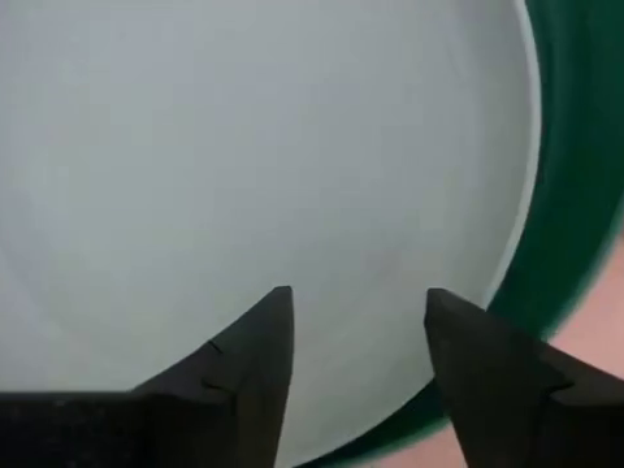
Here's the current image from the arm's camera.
Point (89, 325) sits 6.5 in from the camera.
Measured from the camera, point (47, 87) is 6.7 in away.
The distance between the lens and point (74, 102) is 6.7 in.
The estimated depth of point (129, 229) from the camera is 6.6 in.
In camera coordinates, point (467, 284) has a depth of 5.9 in.
In camera coordinates, point (69, 237) has a depth of 6.7 in.
From point (89, 325) to point (129, 229) it is 1.6 in.
